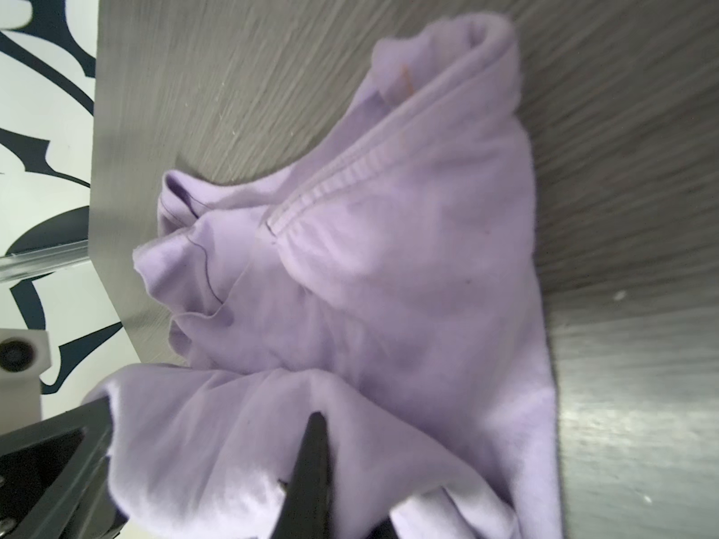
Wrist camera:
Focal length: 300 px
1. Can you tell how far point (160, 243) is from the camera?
Maybe 0.189 meters.
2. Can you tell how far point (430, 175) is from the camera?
Maybe 0.087 meters.
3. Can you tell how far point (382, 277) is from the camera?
Maybe 0.105 meters.
